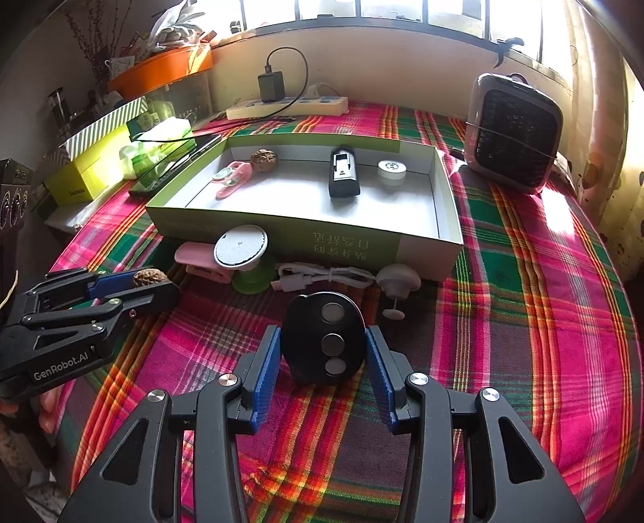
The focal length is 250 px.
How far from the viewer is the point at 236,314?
0.474 feet

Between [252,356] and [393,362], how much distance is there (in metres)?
0.055

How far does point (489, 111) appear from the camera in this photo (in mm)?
176

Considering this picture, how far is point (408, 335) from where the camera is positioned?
0.129 meters

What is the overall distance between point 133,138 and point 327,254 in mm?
419

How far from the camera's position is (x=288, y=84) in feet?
1.506

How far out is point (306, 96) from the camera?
1.307 ft

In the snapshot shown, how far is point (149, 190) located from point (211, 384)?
28.4cm

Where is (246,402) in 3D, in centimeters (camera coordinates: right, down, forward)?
(-2.4, 4.3, 7.0)

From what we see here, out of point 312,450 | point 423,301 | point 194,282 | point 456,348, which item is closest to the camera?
point 312,450

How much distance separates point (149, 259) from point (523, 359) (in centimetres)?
29.5

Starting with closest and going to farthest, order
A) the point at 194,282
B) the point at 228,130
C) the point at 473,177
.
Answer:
the point at 194,282, the point at 473,177, the point at 228,130

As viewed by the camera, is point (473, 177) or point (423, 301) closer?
point (423, 301)

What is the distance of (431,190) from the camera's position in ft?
0.690

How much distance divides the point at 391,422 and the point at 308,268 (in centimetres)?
10.1

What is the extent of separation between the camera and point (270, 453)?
3.66 inches

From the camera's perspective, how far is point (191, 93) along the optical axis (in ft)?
1.402

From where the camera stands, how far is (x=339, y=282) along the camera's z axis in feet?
0.503

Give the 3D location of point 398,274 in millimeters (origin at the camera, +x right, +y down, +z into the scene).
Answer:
(42, 2, 129)

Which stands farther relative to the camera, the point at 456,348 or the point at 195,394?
the point at 456,348

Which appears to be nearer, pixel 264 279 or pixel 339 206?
pixel 264 279

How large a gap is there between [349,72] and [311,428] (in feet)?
1.952

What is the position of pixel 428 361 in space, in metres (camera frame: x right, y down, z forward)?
(0.059, 0.050, 0.118)
